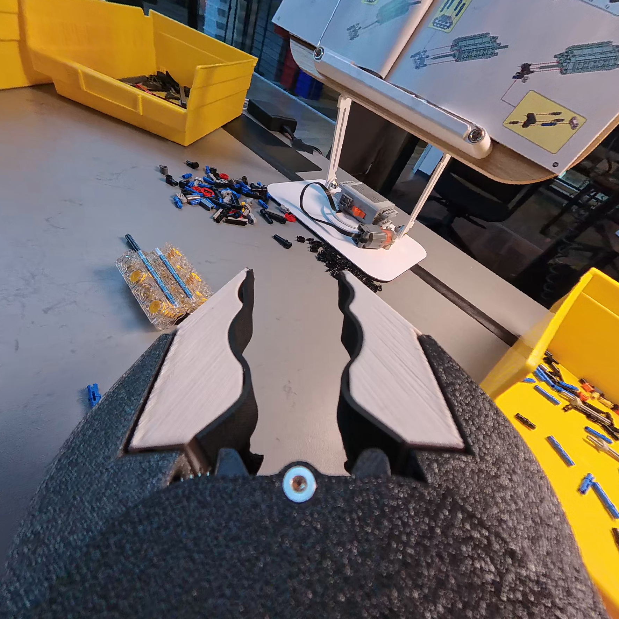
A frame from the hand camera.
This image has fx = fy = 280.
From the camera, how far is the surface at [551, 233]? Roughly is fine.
It's 135 in away.
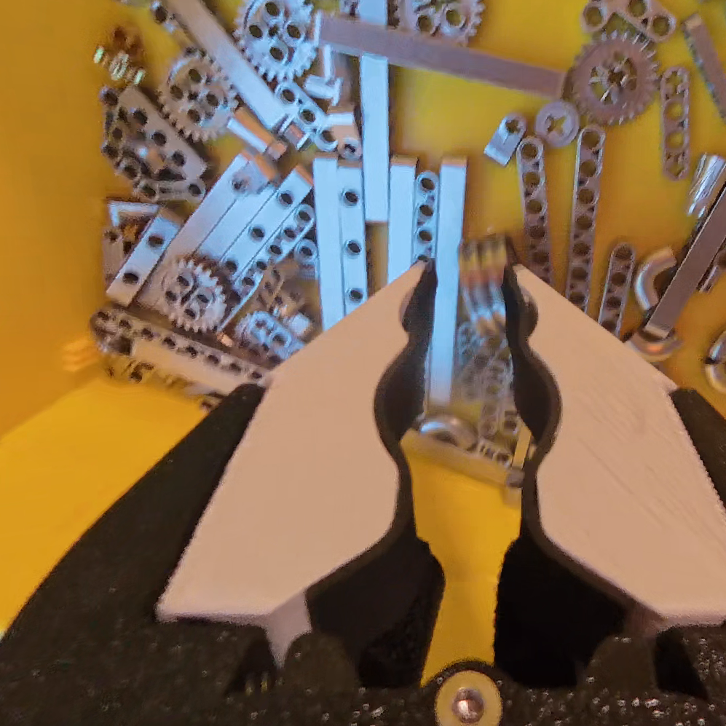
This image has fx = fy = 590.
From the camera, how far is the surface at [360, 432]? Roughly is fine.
It's 4 in away.
